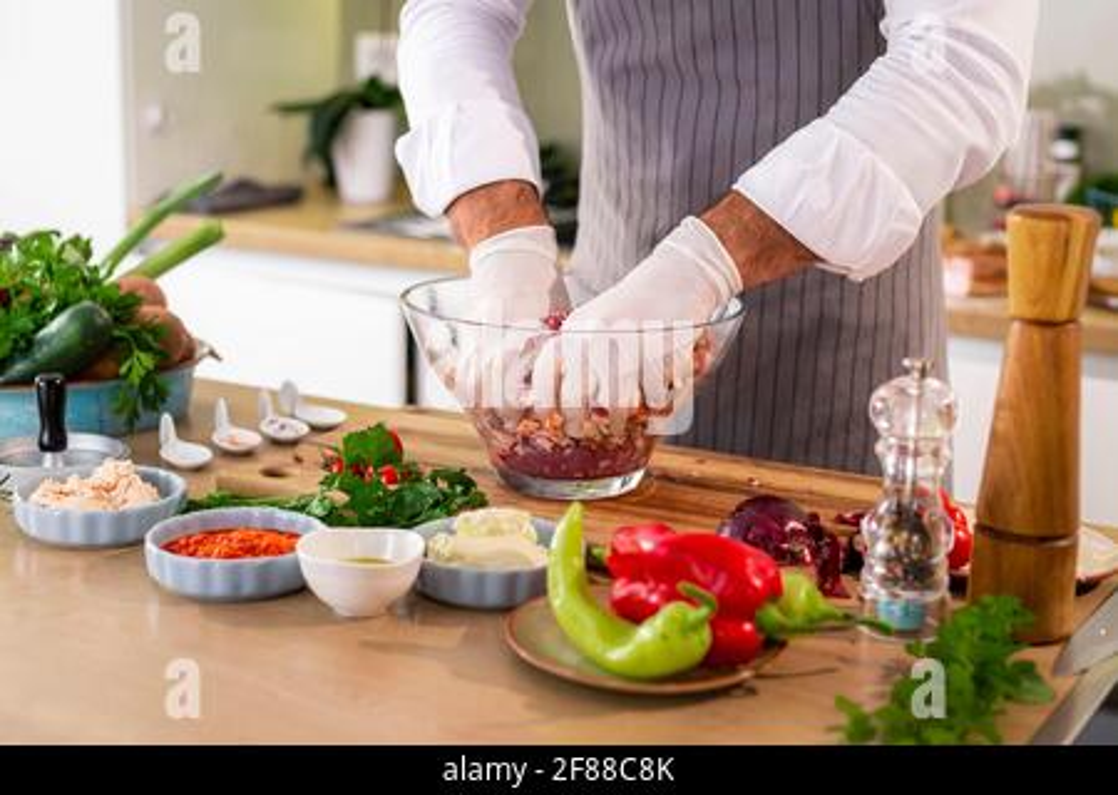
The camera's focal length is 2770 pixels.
Would you say the white latex glove seen at (632, 306) is wider than 0.069 m? Yes or no?
Answer:
yes
Would you say the red bell pepper seen at (704, 567) is wider than 0.1 m? Yes or no?
Answer:
no
How long do you think the wooden pepper mill is?
Answer:
0.28 m.
The white ceramic bowl seen at (227, 570), length end to end?
Answer:
Looks like 0.12 m.
